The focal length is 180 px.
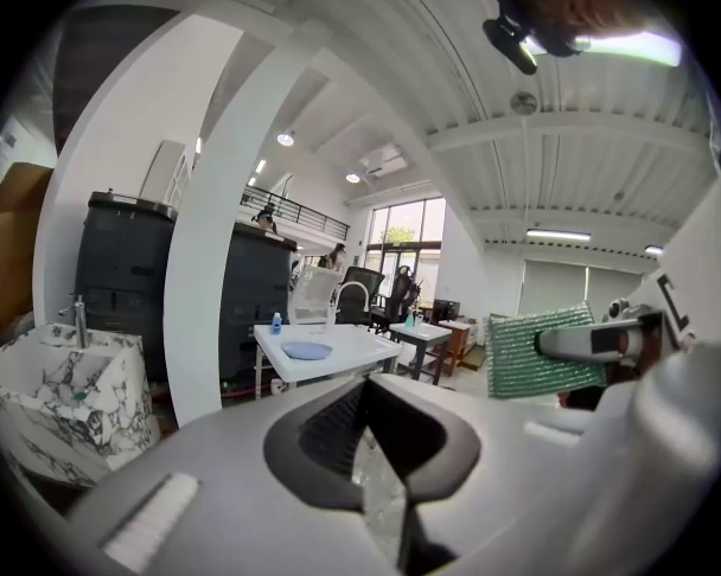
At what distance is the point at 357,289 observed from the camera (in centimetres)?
182.3

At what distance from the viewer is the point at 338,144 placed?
15.621 feet

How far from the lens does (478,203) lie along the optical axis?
2662 millimetres

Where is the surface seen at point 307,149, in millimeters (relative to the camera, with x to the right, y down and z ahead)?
(-1860, -4881, 5232)

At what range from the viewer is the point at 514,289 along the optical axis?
3.721 metres

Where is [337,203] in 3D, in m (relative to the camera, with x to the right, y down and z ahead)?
(-0.962, -3.537, 6.976)

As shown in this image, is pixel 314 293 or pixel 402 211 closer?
pixel 314 293

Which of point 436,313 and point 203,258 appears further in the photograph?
point 436,313

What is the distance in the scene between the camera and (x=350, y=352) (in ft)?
2.722

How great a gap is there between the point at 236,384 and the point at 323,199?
701.9 centimetres

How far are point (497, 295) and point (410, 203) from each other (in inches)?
171.31

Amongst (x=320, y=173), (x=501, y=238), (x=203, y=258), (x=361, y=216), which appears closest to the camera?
(x=203, y=258)

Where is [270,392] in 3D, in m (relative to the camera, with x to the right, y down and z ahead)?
(-0.586, 0.688, 0.997)

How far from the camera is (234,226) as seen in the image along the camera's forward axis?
758 millimetres

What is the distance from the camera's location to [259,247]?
3.044ft

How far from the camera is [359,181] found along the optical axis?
682.2cm

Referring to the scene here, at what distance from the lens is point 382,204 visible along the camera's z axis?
6.850 metres

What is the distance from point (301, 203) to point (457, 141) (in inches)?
228.47

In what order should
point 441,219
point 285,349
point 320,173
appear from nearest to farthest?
point 285,349
point 441,219
point 320,173

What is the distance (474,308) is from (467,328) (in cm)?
217.7

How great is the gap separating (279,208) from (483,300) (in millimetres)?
6958

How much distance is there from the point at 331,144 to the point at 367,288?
559.9 centimetres

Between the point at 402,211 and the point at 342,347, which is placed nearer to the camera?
the point at 342,347
